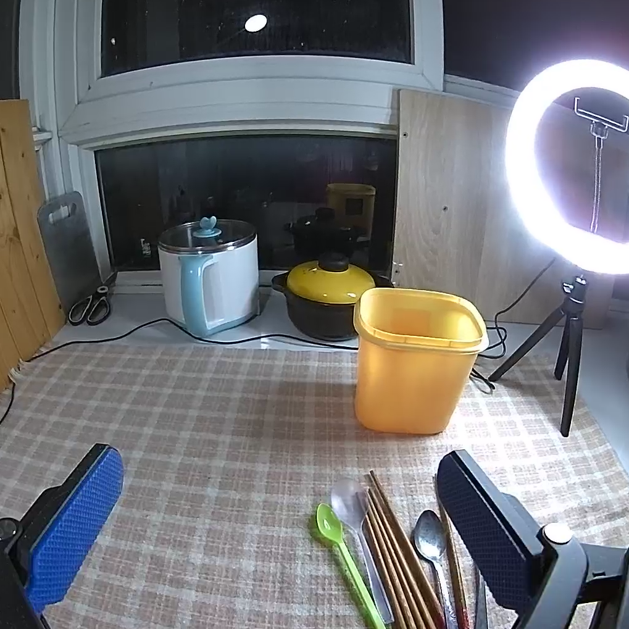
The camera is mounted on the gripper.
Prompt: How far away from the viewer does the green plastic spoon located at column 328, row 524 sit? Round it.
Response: The camera is 13 inches from the green plastic spoon located at column 328, row 524.

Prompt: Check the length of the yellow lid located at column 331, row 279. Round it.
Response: It's about 5 inches long.

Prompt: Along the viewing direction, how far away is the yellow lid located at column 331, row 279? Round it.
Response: About 22 inches from the camera.

